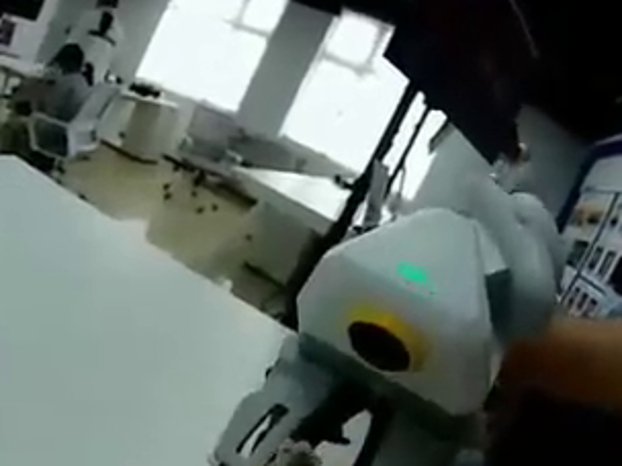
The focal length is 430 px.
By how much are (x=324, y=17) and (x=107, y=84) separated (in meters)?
2.98

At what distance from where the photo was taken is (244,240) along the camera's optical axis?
11.634 feet

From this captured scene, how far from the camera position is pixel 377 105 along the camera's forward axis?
15.575ft

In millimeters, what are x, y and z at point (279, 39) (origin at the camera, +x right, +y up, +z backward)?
(-343, 2353, -4894)

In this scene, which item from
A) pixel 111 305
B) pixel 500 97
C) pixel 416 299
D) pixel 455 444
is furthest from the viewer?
pixel 500 97

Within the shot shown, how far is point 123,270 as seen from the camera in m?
0.70

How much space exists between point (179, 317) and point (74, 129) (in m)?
2.48

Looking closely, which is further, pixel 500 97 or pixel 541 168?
pixel 541 168

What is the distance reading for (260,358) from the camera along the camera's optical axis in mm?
652

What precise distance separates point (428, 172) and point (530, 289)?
4556 millimetres

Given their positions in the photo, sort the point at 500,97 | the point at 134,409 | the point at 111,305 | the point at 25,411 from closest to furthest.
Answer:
the point at 25,411 < the point at 134,409 < the point at 111,305 < the point at 500,97

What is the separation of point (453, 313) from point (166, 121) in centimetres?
488.6

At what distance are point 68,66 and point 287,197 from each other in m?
1.86

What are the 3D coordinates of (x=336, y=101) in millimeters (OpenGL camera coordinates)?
(309, 1521, -4845)

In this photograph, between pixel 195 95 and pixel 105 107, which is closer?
pixel 105 107

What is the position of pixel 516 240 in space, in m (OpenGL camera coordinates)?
(0.066, -0.001, -0.129)

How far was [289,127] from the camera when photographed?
498.2cm

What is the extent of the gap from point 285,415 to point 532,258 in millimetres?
109

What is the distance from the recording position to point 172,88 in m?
5.17

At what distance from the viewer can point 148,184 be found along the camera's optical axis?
4.08 meters

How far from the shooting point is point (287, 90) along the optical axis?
4.93m

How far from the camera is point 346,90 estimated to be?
4813mm

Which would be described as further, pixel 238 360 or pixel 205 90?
pixel 205 90
